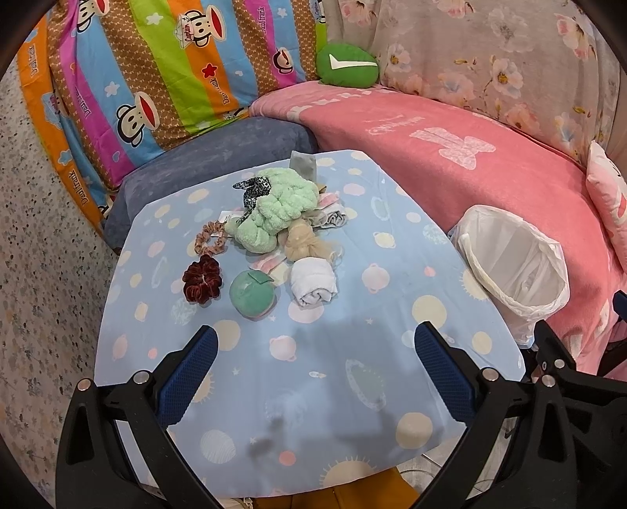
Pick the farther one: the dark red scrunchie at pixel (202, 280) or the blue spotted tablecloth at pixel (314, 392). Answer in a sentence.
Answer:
From the camera's viewpoint, the farther of the dark red scrunchie at pixel (202, 280) and the blue spotted tablecloth at pixel (314, 392) is the dark red scrunchie.
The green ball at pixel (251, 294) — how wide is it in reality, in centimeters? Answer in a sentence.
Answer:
To grasp the green ball at pixel (251, 294), the gripper must open about 6.6 cm.
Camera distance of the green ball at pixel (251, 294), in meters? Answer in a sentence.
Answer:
The green ball at pixel (251, 294) lies at roughly 0.314 m from the camera.
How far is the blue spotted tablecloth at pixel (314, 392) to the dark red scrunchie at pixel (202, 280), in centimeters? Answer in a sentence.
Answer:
The dark red scrunchie at pixel (202, 280) lies at a distance from the blue spotted tablecloth at pixel (314, 392) of about 23.7 cm.
